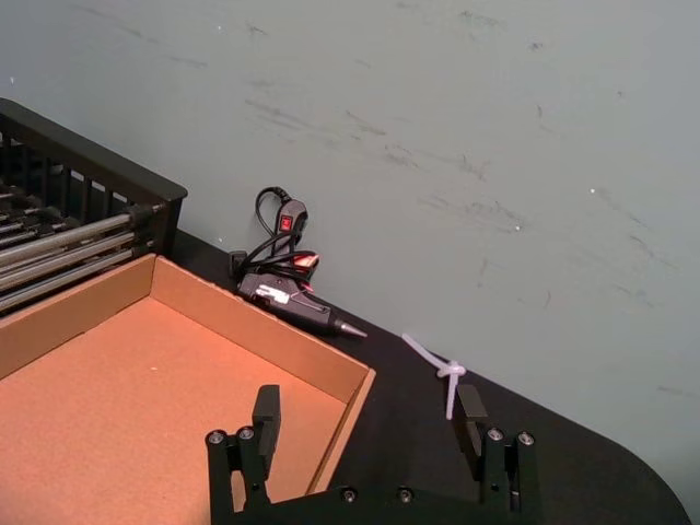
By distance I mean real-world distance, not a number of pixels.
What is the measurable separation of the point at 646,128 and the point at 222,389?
1.169 feet

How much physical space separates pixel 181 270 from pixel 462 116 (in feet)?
0.840

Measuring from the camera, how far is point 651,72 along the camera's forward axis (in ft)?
0.970

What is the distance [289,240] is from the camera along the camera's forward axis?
39.6 cm

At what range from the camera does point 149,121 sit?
440 mm

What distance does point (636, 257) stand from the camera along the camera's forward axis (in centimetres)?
34.2

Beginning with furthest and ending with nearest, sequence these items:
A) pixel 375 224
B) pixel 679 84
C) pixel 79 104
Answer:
pixel 79 104
pixel 375 224
pixel 679 84

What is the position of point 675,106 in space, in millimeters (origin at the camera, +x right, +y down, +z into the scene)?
(226, -114, 298)

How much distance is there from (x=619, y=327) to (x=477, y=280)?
12.5cm

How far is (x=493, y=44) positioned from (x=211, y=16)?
247mm

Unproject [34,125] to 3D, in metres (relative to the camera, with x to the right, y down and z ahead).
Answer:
(-0.269, -0.122, 0.361)

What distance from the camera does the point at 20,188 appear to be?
39.3cm

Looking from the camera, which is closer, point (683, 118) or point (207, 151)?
point (683, 118)

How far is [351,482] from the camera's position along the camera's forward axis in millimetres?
276

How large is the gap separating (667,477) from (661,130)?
0.325 metres

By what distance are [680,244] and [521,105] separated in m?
0.163

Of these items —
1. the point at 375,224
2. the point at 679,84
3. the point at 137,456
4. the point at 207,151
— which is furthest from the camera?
the point at 207,151

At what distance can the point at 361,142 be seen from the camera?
14.89 inches

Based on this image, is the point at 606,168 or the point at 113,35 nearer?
the point at 606,168

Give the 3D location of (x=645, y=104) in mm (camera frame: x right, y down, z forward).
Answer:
(208, -117, 303)

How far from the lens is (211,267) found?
0.432m

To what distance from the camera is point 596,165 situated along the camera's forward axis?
32.7cm

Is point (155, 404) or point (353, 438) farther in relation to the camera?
point (353, 438)
